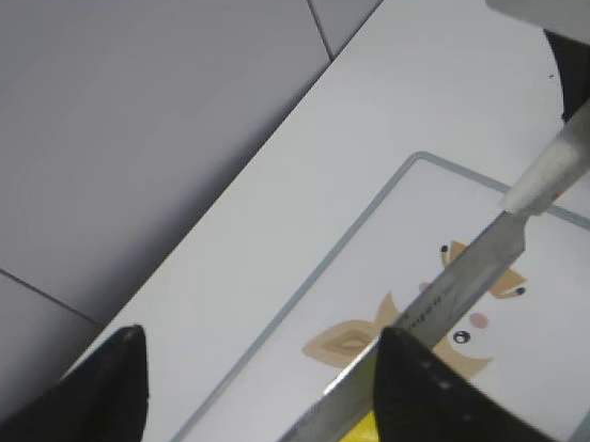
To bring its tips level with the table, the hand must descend 30.5 centimeters.
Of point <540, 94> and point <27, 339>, point <540, 94> is lower.
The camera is 41.5 centimeters above the table.
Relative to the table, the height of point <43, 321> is 5.4 centimeters.
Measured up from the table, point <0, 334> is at 8.3 centimeters.
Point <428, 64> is 0.0 centimeters above the table.
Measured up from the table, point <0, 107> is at 23.1 centimeters.
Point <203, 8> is 16.2 centimeters above the table.
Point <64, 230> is 10.9 centimeters above the table.
